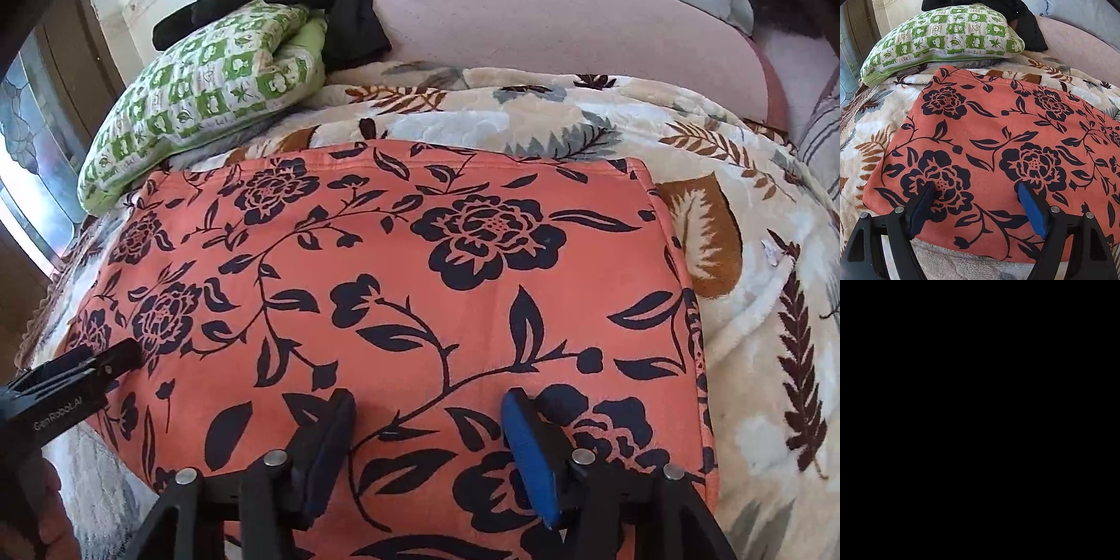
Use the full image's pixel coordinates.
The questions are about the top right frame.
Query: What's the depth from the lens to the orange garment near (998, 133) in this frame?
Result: about 154 mm
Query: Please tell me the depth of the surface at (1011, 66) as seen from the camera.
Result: about 320 mm
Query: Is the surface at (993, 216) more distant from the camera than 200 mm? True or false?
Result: false
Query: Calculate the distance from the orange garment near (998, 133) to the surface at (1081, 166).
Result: about 111 mm
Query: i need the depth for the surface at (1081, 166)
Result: about 121 mm
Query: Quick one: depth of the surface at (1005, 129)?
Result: about 159 mm
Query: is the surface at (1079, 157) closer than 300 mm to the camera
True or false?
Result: true
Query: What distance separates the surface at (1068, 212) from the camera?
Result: about 88 mm
